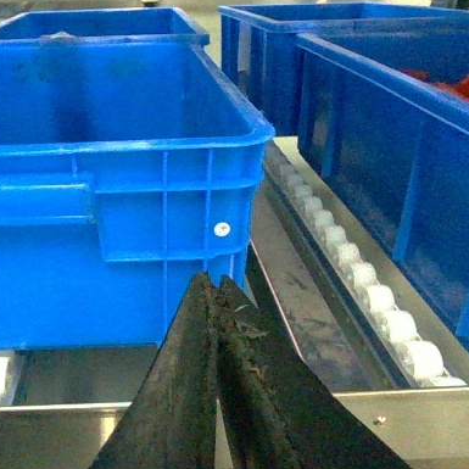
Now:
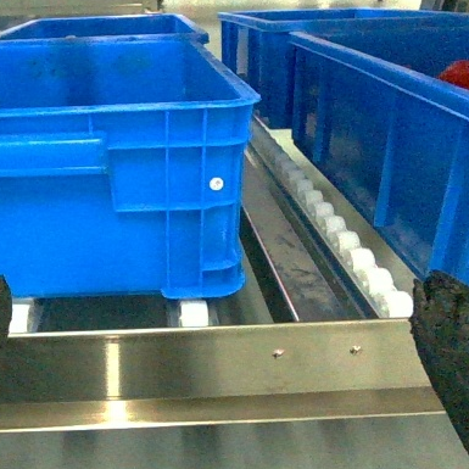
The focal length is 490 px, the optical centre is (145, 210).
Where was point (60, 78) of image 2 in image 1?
[48, 82]
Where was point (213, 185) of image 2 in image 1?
[219, 231]
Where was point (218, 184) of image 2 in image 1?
[224, 229]
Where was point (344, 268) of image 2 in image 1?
[359, 308]
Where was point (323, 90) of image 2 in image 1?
[334, 99]
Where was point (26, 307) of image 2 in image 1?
[4, 360]
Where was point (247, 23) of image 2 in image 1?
[250, 21]
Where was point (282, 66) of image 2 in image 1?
[287, 69]
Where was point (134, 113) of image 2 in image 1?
[126, 152]
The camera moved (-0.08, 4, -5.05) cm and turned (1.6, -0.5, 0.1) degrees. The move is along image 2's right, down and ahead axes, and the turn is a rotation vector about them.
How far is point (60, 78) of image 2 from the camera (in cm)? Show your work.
In image 1: (48, 82)
Lens distortion: small
Without the rotation = (48, 82) rotated by (-1.6, 0.5, -0.1) degrees = (53, 97)
Shift in y = 97 − 78 = 19 px
Pixels from centre = 97 − 210 = -113 px
Depth = (focal length × move down − pixels from centre × move ahead) / shift = (490 × 4 − (-113) × (-5.05)) / 19 = (1960 − 570.65) / 19 = 1389.35 / 19 = 73.1 cm
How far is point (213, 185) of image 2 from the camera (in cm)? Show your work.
In image 1: (219, 231)
Lens distortion: small
Without the rotation = (219, 231) rotated by (-1.6, 0.5, -0.1) degrees = (224, 245)
Shift in y = 245 − 185 = 60 px
Pixels from centre = 245 − 210 = 35 px
Depth = (focal length × move down − pixels from centre × move ahead) / shift = (490 × 4 − 35 × (-5.05)) / 60 = (1960 − (-176.75)) / 60 = 2136.75 / 60 = 35.6 cm
